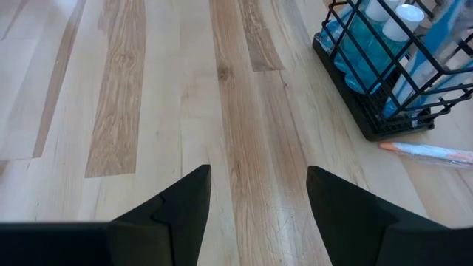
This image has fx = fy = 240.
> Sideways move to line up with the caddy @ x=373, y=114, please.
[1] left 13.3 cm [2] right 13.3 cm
2
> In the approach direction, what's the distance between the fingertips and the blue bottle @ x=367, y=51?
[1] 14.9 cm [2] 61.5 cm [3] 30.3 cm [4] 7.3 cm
1
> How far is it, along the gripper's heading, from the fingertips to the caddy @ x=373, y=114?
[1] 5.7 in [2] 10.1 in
1
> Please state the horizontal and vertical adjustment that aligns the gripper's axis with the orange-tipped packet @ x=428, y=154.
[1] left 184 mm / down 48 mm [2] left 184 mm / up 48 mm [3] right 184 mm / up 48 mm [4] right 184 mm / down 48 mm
4
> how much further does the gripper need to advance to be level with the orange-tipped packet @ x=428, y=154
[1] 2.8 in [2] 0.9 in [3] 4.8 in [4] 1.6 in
3
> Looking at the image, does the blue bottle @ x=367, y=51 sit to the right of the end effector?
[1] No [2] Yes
2
